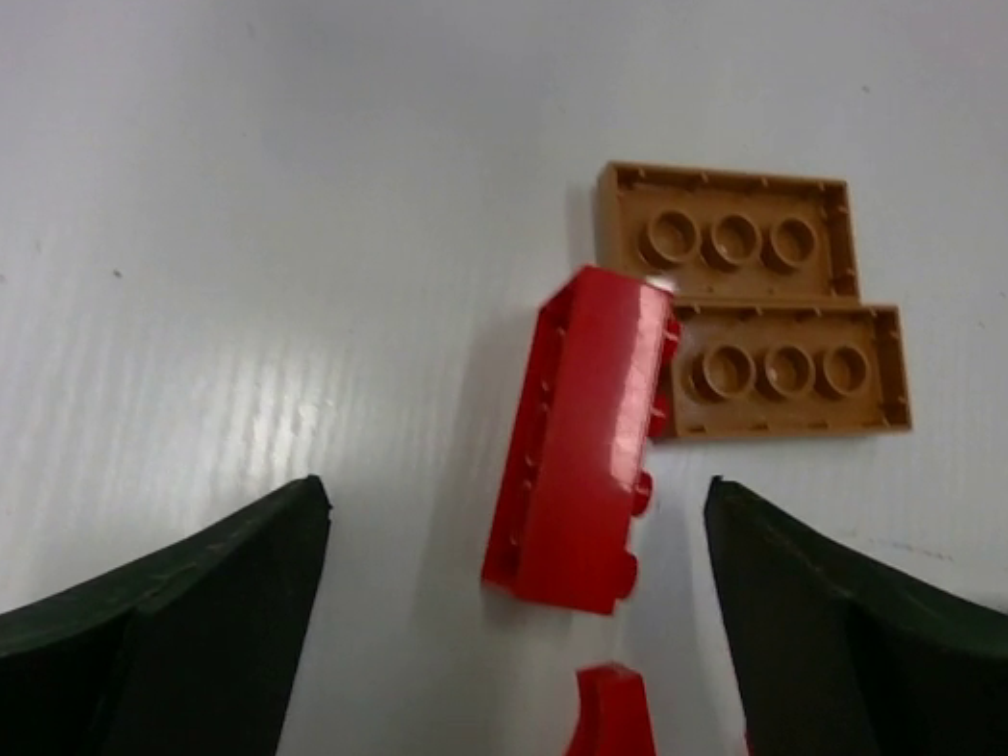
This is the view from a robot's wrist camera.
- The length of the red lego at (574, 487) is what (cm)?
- 6.3 cm
